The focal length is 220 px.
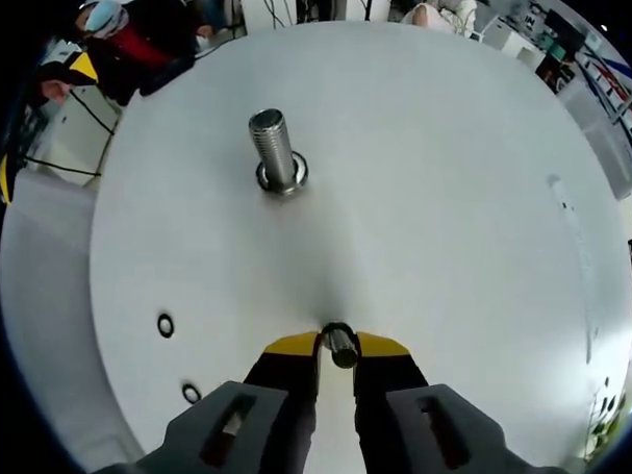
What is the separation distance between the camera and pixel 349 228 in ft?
0.488

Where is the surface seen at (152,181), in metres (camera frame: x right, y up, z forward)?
(-0.164, 0.055, 0.172)

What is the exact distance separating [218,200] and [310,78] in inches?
6.75

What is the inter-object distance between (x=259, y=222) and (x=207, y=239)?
4.3cm

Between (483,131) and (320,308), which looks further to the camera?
(483,131)

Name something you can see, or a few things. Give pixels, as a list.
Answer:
- small bolt (338, 345)

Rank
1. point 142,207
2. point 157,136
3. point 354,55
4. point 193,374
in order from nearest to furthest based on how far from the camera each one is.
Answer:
point 193,374, point 142,207, point 157,136, point 354,55

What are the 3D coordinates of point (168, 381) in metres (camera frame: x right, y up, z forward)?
(-0.120, -0.114, 0.118)

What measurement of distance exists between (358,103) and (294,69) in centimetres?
10.4

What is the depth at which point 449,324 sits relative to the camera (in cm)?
12.5

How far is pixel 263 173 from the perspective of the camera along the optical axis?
0.474ft

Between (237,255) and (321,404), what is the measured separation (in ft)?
0.380

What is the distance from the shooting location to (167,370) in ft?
0.396

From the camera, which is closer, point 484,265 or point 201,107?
point 484,265

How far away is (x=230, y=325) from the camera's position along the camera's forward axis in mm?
132

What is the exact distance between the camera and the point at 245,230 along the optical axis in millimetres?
151

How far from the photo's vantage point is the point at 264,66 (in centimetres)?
22.0

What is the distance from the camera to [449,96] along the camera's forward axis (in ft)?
0.644
